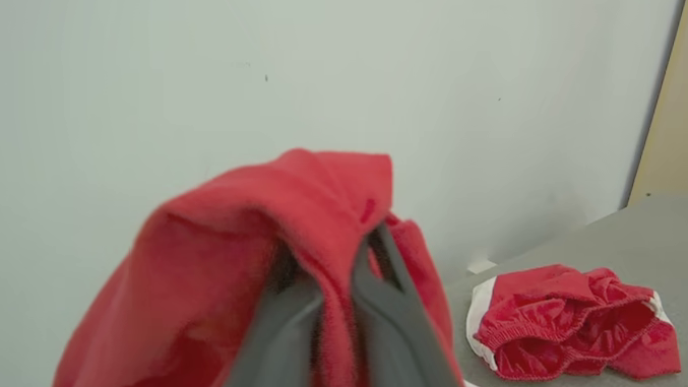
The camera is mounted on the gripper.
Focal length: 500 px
Quick one: depth of point (426,8)? I need it in millimeters. Answer: 792mm
distance from point (495,163) to point (604,346)? I need it in millimeters. Answer: 593mm
Say the depth of point (32,379). I need it in millimeters. Answer: 558mm
Depth reading at point (604,346)? I need it in millimeters. Answer: 517mm
